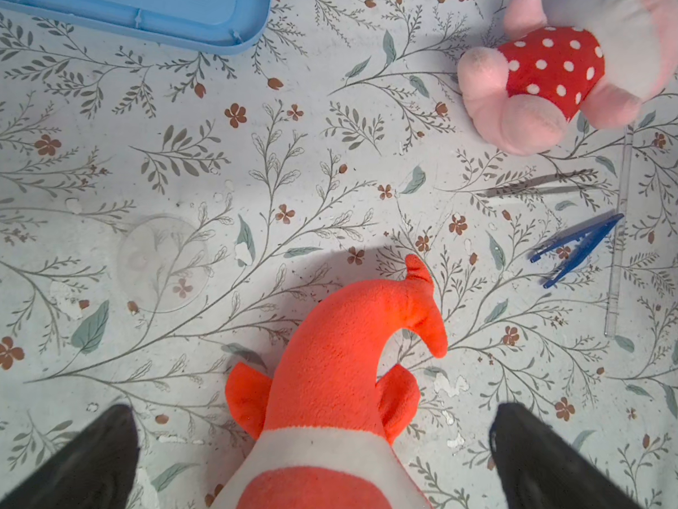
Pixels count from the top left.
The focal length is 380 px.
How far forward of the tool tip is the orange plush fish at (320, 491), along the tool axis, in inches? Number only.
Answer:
1.9
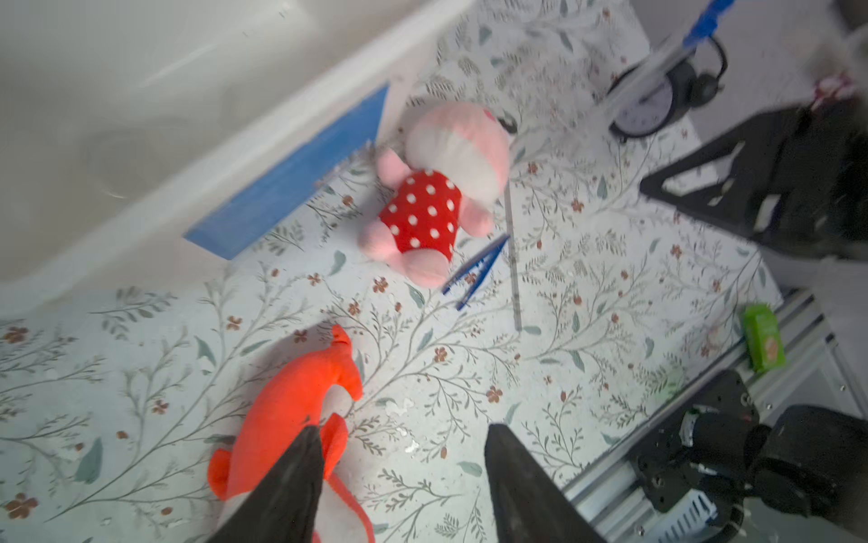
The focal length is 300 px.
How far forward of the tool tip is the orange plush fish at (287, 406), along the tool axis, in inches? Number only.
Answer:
4.5
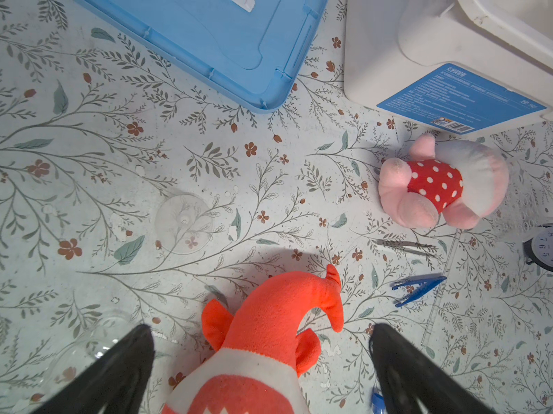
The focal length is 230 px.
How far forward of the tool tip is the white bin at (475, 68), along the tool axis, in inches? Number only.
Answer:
8.4
